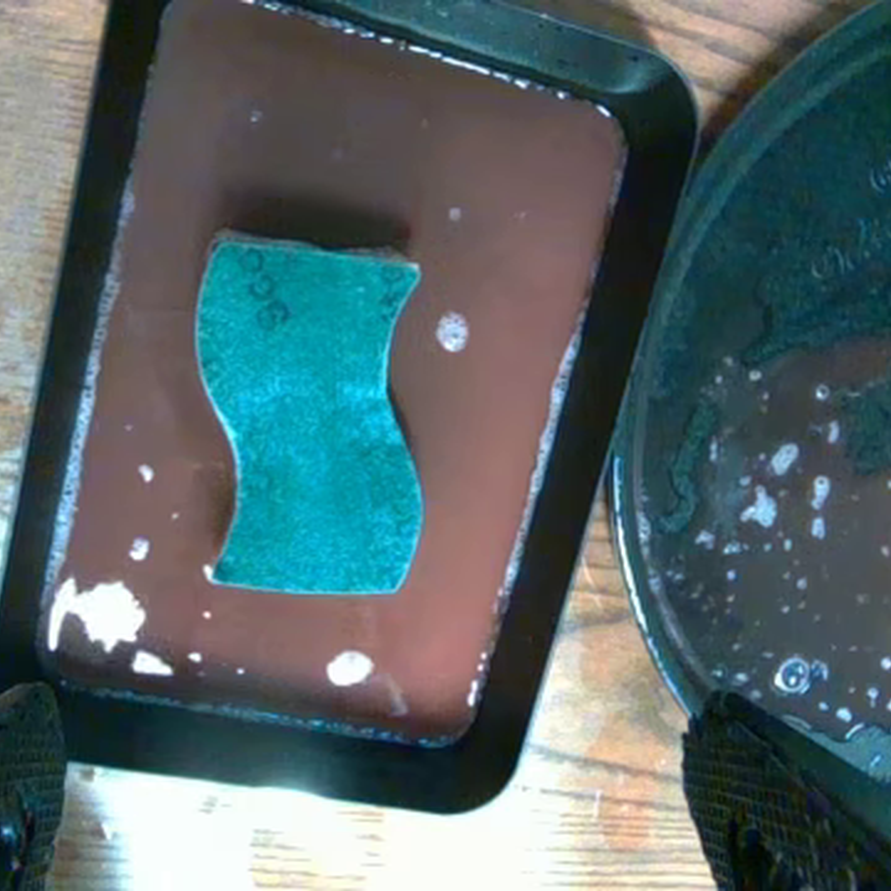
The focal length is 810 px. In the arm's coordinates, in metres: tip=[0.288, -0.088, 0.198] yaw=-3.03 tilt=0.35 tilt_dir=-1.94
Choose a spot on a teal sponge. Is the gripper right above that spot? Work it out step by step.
Teal sponge: at (310, 407)
Where the gripper would land: (284, 471)
Gap right in the image ≈ 0.008 m
Gap up in the image ≈ 0.021 m
Image right, in the arm's axes = (cos(yaw), sin(yaw)) = (cos(-3.03), sin(-3.03)) = (-0.994, -0.111)
Image up, in the arm's axes = (-sin(yaw), cos(yaw)) = (0.111, -0.994)
Move = gap right × image right + gap up × image up = 0.008 × (-0.994, -0.111) + 0.021 × (0.111, -0.994) = (-0.006, -0.022) m
Target = tip + move = (0.288, -0.088) + (-0.006, -0.022) = (0.282, -0.110) m
Distance to move = √((-0.006)² + (-0.022)²) = 0.023 m
Lined up (within 0.02 m)? 0.023 ≥ 0.02, so no
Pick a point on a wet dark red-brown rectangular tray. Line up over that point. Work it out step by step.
Wet dark red-brown rectangular tray: at (543, 248)
Where the gripper would land: (284, 471)
Gap right in the image ≈ 0.096 m
Gap up in the image ≈ 0.078 m
Image right, in the arm's axes = (cos(yaw), sin(yaw)) = (cos(-3.03), sin(-3.03)) = (-0.994, -0.111)
Image up, in the arm's axes = (-sin(yaw), cos(yaw)) = (0.111, -0.994)
Move = gap right × image right + gap up × image up = 0.096 × (-0.994, -0.111) + 0.078 × (0.111, -0.994) = (-0.087, -0.088) m
Target = tip + move = (0.288, -0.088) + (-0.087, -0.088) = (0.201, -0.176) m
Distance to move = √((-0.087)² + (-0.088)²) = 0.124 m
Lined up before moving (within 0.02 m)? 0.124 ≥ 0.02, so no
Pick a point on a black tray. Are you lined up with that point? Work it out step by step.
Black tray: at (649, 154)
Where the gripper would land: (284, 471)
Gap right in the image ≈ 0.132 m
Gap up in the image ≈ 0.112 m
Image right, in the arm's axes = (cos(yaw), sin(yaw)) = (cos(-3.03), sin(-3.03)) = (-0.994, -0.111)
Image up, in the arm's axes = (-sin(yaw), cos(yaw)) = (0.111, -0.994)
Move = gap right × image right + gap up × image up = 0.132 × (-0.994, -0.111) + 0.112 × (0.111, -0.994) = (-0.119, -0.126) m
Target = tip + move = (0.288, -0.088) + (-0.119, -0.126) = (0.169, -0.214) m
Distance to move = √((-0.119)² + (-0.126)²) = 0.173 m
Lined up (within 0.02 m)? 0.173 ≥ 0.02, so no
